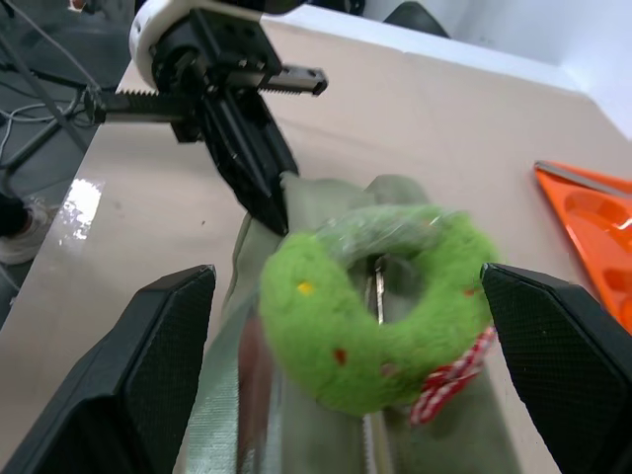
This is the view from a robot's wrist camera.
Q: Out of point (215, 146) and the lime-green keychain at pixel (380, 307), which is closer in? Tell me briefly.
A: It looks like the lime-green keychain at pixel (380, 307) is nearer.
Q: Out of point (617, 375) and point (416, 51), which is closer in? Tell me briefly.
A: It looks like point (617, 375) is nearer.
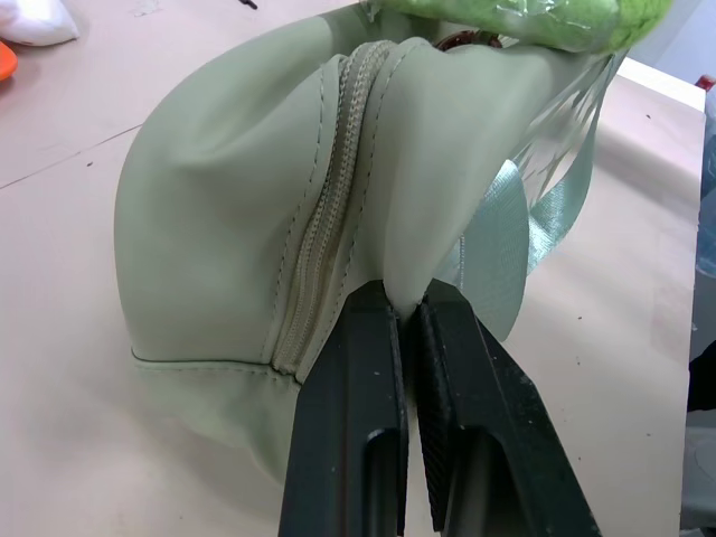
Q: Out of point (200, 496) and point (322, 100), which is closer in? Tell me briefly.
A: It looks like point (322, 100) is nearer.
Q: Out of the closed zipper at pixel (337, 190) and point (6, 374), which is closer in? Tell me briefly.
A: It looks like the closed zipper at pixel (337, 190) is nearer.
